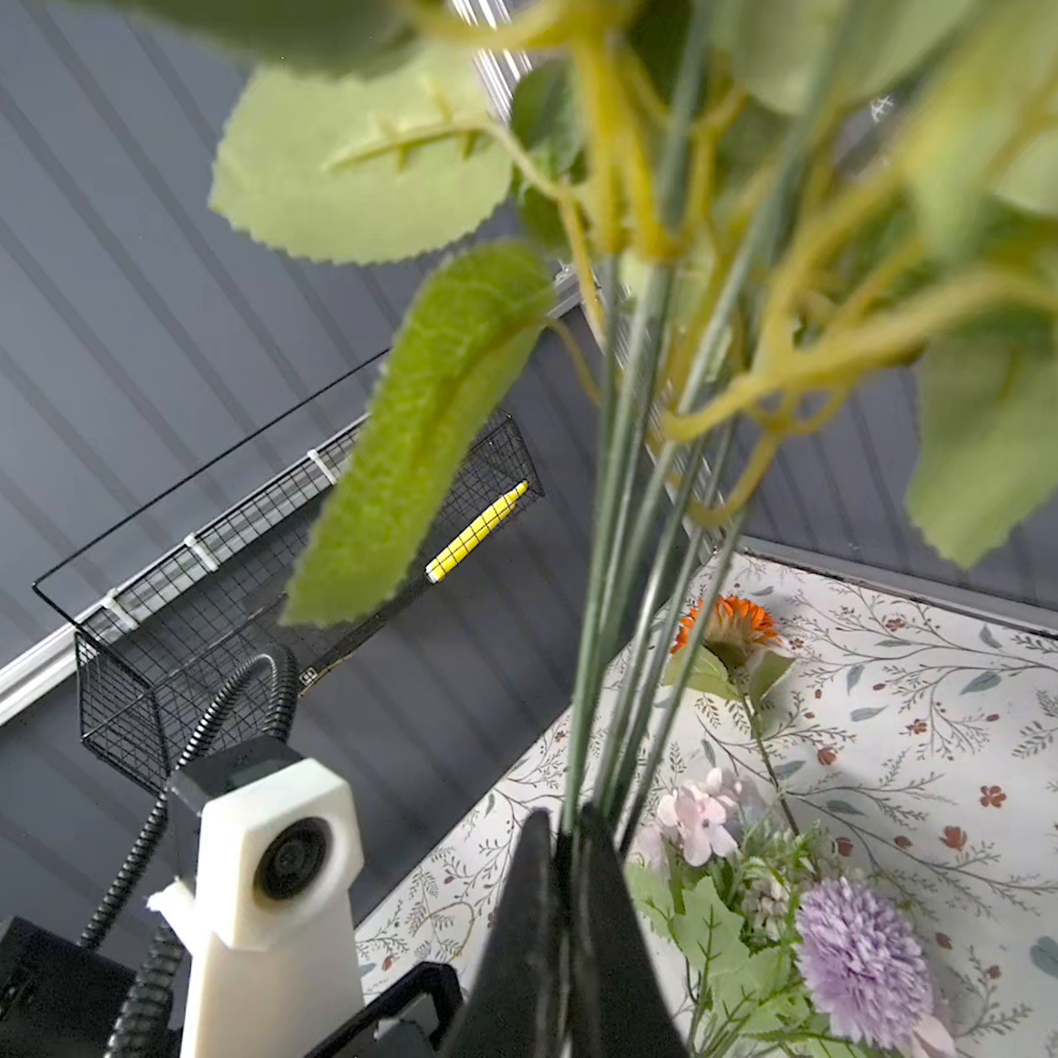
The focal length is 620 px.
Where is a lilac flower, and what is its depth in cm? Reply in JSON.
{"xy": [860, 956], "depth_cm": 28.7}
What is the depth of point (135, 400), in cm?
52.4
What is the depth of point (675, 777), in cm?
57.6
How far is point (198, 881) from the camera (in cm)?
15.2
